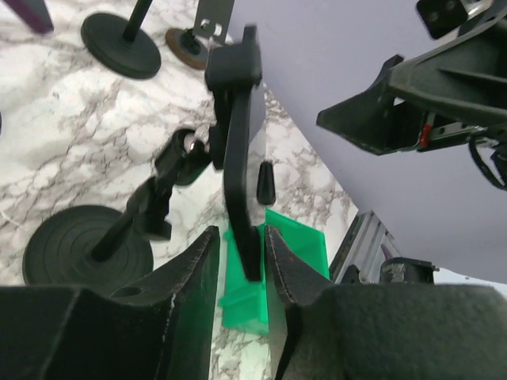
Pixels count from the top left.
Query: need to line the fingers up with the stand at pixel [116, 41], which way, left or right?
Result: left
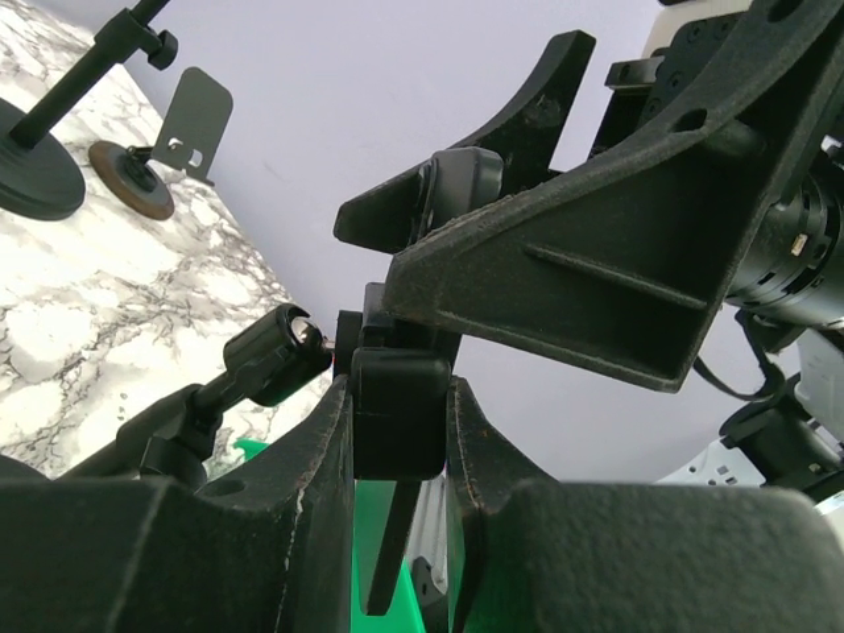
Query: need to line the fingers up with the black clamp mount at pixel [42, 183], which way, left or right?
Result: left
